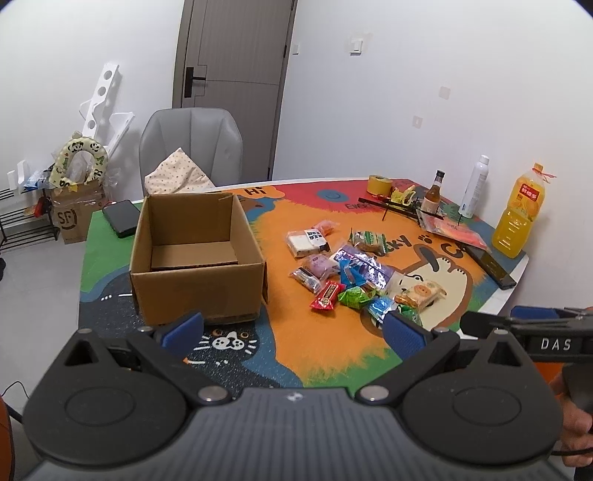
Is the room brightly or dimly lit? brightly lit
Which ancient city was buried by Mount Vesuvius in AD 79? Pompeii
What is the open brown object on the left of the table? a cardboard box
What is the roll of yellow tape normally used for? sticking or sealing things
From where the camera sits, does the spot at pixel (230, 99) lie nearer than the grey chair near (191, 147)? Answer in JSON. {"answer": false}
